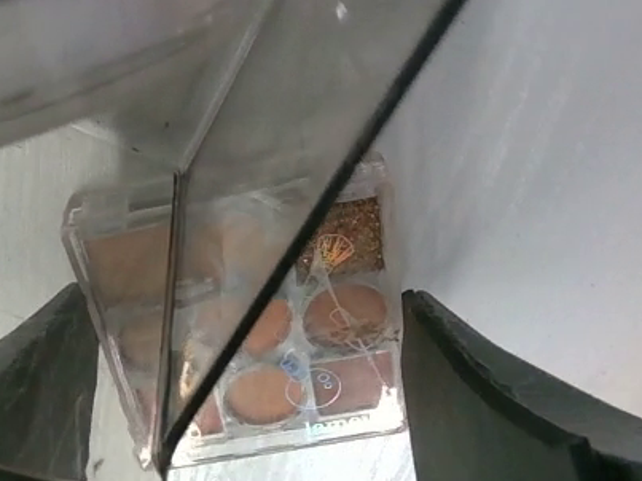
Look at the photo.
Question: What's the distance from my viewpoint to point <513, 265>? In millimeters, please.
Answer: Looks like 159 mm.

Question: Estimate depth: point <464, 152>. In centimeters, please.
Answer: About 14.1 cm from the camera.

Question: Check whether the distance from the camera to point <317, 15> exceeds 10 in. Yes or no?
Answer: no

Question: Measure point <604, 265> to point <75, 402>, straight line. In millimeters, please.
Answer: My estimate is 118 mm.

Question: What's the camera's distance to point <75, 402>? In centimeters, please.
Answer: Approximately 11.6 cm.

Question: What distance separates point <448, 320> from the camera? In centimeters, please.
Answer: The depth is 12.3 cm.

